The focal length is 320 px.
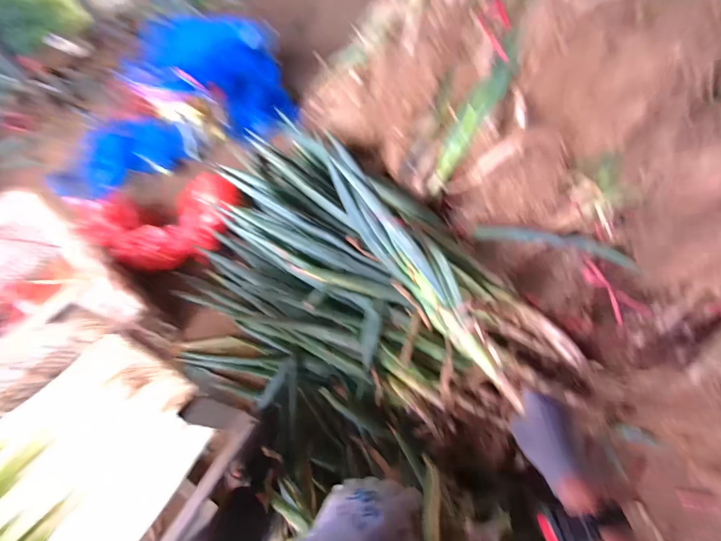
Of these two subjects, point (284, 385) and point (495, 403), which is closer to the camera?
point (495, 403)

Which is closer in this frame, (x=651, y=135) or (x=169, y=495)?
(x=169, y=495)

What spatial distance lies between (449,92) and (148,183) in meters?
1.021

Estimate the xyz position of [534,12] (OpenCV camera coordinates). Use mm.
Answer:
(323, -478, 594)

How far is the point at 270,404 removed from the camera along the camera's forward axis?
0.719 meters

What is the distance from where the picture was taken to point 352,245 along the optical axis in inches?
27.59

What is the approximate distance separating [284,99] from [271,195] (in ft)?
1.994

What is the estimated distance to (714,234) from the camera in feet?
1.874

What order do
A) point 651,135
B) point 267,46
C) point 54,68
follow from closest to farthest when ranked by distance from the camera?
point 651,135 → point 267,46 → point 54,68

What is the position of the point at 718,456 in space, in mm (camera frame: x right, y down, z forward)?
(660, 343, 589)

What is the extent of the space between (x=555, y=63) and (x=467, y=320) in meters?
0.540

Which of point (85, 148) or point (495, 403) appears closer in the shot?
point (495, 403)

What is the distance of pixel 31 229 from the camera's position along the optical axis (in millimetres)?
717

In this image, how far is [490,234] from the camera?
26.99 inches

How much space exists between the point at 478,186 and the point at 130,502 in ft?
2.769

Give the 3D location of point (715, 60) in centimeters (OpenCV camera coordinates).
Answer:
(61.8, -36.6, 55.7)

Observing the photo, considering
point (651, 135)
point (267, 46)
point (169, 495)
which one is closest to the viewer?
point (169, 495)

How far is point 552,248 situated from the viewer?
0.681 meters

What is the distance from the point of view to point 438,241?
0.768 m

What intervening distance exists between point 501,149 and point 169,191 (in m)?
1.081

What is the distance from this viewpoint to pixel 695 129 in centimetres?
55.2

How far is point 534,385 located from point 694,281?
1.194ft

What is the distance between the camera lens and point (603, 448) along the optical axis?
2.198ft
